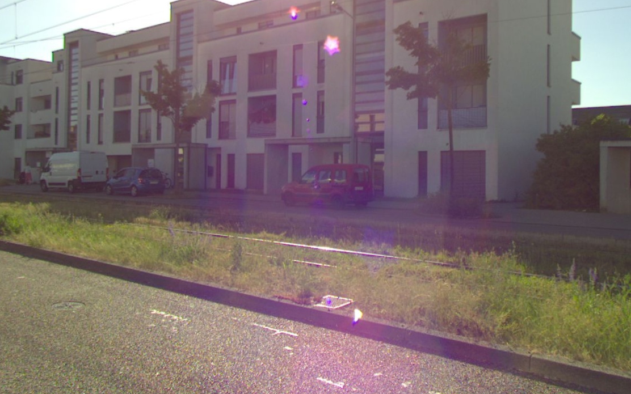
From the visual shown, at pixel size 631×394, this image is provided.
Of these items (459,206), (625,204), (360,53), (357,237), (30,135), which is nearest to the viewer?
(357,237)

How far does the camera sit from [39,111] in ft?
193

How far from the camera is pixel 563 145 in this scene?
76.4 ft

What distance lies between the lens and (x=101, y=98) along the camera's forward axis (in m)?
46.3

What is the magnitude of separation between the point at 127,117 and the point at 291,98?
19066mm

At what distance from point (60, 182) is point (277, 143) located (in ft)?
48.6

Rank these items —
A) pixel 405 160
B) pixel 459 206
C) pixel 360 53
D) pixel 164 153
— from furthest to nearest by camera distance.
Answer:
pixel 164 153 > pixel 360 53 > pixel 405 160 > pixel 459 206

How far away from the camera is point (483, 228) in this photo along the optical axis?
14.8m

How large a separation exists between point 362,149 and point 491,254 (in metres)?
17.4

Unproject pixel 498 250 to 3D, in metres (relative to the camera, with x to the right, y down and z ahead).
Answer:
(3.37, 0.96, 10.56)

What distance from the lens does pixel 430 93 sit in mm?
19636

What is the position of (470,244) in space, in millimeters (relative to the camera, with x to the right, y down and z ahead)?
(3079, 915, 11413)

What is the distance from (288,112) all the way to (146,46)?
1872 cm

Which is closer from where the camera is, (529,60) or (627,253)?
(627,253)

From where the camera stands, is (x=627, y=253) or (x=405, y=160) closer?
(x=627, y=253)

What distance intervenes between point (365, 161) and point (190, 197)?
944 centimetres

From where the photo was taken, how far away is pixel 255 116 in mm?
35971

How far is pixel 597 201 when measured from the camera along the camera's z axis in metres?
22.0

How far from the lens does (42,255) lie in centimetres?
865

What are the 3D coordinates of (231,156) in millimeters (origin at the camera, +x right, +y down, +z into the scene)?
(-5445, -2544, 36523)

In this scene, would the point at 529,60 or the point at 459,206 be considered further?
the point at 529,60

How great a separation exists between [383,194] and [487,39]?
8876mm

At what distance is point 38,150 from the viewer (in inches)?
2202
